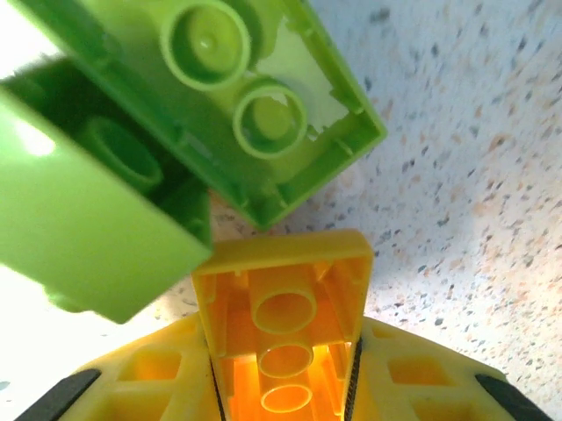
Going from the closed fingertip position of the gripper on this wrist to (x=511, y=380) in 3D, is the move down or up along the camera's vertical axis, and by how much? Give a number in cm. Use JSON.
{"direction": "down", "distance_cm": 4.6}

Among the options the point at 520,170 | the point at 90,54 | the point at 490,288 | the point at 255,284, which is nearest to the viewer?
the point at 90,54

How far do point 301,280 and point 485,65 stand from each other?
6.3 cm

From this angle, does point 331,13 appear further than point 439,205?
No

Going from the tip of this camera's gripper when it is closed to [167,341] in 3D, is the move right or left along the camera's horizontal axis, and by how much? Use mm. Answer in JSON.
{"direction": "left", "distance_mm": 26}

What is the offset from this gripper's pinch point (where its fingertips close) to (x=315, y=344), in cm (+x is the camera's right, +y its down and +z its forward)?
(0.6, -0.5, -1.8)

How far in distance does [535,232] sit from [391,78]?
0.254ft

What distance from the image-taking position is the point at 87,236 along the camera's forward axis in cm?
4.2

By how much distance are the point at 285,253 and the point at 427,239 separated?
0.06 metres

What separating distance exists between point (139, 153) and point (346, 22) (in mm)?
46

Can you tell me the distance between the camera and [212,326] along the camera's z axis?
65 mm

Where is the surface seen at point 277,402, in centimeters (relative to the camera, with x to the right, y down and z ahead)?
(-0.1, 4.8, 8.4)

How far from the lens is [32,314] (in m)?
0.08

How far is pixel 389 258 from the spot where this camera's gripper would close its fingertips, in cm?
3.7

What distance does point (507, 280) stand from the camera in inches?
4.69

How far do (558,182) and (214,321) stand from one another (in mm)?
105

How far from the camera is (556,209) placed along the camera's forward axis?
0.11 meters

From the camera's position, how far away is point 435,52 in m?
0.07

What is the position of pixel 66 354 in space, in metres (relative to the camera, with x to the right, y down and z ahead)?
(-0.059, 0.040, 0.092)

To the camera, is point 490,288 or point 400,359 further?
point 490,288

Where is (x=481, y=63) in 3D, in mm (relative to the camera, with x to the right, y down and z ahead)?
(45, -33, 76)

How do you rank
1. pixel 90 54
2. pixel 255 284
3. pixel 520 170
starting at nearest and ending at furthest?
1. pixel 90 54
2. pixel 255 284
3. pixel 520 170

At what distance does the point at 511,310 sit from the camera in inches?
5.08

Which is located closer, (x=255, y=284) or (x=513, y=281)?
(x=255, y=284)

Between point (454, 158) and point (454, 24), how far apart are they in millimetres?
32

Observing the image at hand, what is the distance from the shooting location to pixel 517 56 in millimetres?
77

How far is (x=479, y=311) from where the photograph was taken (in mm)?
125
